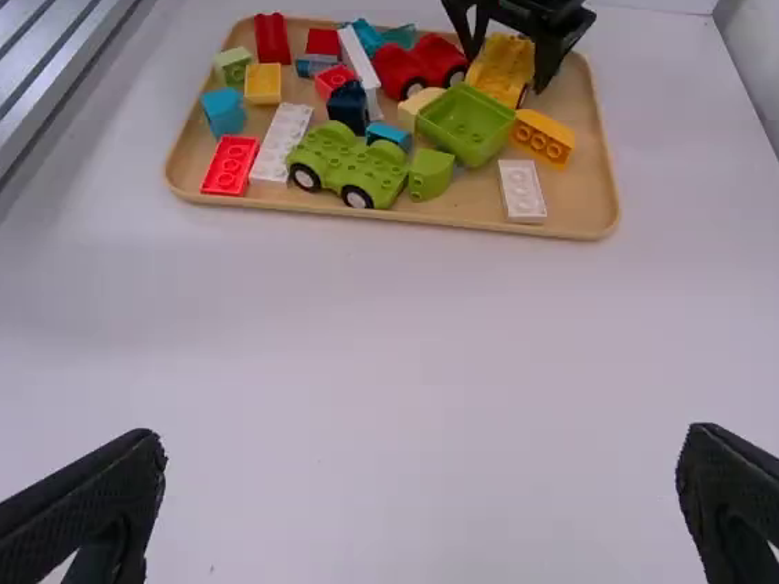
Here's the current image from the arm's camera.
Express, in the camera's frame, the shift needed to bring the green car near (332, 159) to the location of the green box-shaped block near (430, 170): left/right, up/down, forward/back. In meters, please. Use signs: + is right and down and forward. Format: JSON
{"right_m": 0.080, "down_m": 0.011, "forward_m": -0.010}
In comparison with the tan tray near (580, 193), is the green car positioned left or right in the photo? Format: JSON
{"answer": "left"}
